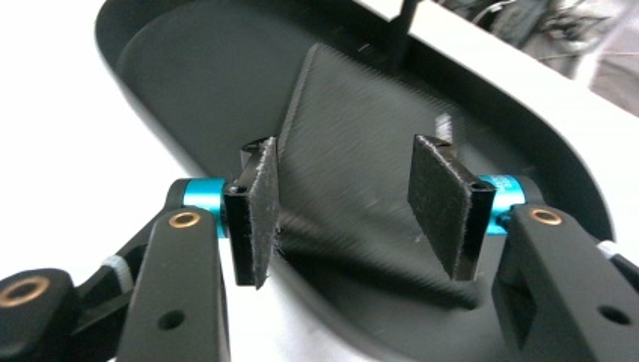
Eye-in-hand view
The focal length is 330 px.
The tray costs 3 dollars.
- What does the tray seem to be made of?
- The tray seems to be made of plastic.
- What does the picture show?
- Two black gripper jaws with blue bands are held over a dark, rounded tray containing a flat black textured item, on a white surface.
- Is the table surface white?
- Yes, the surface is white.
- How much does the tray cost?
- The tray costs 3 dollars.
- If I'm looking through this camera, how far away is the spot located at (347, 119) in cm? A rough figure will do. Use a full sentence.
- The camera sees the spot located at (347, 119) at a depth of 19 cm.
